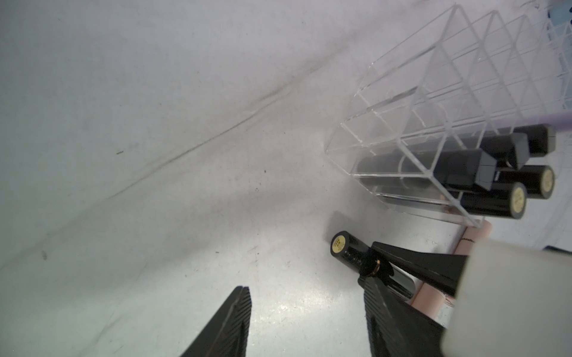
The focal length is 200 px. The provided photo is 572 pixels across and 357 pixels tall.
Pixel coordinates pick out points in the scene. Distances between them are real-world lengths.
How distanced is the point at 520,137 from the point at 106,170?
218 mm

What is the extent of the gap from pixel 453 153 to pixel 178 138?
14.9 centimetres

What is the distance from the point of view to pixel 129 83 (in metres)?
0.100

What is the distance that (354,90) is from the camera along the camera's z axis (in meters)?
0.155

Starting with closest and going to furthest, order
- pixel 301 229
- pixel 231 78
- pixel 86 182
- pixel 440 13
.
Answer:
pixel 86 182, pixel 231 78, pixel 301 229, pixel 440 13

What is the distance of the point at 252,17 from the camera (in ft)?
0.405

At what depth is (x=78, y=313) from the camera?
0.094m

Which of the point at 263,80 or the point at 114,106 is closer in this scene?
the point at 114,106

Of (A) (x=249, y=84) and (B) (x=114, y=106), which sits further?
(A) (x=249, y=84)

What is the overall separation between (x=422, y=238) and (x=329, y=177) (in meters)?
0.117

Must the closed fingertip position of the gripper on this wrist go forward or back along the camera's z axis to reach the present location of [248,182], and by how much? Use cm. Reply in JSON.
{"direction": "forward", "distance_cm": 3.0}

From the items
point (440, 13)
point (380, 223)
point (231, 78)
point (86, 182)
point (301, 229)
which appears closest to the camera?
point (86, 182)

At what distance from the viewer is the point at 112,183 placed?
0.098 meters

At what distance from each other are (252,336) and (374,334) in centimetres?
8.3

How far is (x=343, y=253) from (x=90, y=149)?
0.478ft

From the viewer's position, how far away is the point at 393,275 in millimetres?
126

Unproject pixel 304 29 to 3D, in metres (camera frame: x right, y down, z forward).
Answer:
(0.006, -0.097, 0.137)

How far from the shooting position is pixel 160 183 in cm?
10.6

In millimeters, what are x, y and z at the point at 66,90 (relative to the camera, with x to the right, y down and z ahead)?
(-104, -38, 91)

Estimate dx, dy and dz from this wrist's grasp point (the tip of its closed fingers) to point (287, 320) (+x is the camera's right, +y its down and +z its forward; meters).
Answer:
(-0.006, 0.040, 0.042)

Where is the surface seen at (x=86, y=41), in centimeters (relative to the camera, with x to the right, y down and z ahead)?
(-9.7, -6.0, 9.3)

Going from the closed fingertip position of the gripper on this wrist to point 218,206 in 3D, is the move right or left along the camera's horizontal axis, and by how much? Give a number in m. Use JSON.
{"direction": "left", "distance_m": 0.046}

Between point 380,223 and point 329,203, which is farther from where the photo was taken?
point 380,223

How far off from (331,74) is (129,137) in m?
0.130

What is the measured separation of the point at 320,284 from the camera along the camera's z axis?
14.8cm

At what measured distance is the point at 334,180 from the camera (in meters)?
0.150

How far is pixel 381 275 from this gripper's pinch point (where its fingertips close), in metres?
0.060
